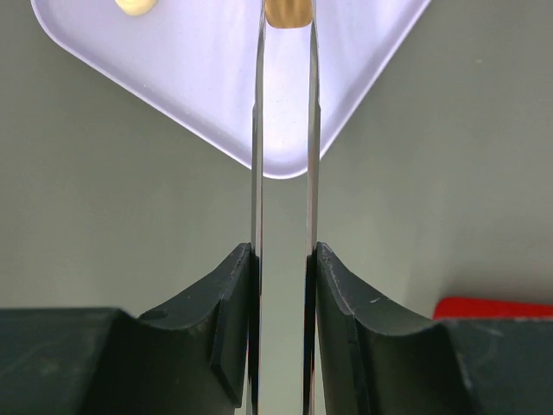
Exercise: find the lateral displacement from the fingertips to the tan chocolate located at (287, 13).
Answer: right by 1 millimeter
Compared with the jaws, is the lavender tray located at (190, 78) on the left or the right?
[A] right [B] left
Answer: [B] left
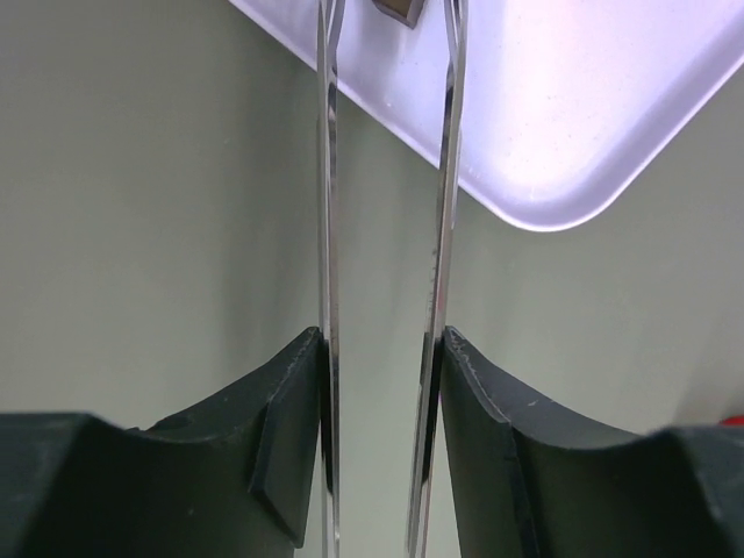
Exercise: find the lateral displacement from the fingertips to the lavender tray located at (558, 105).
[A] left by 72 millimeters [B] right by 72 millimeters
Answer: [B] right by 72 millimeters
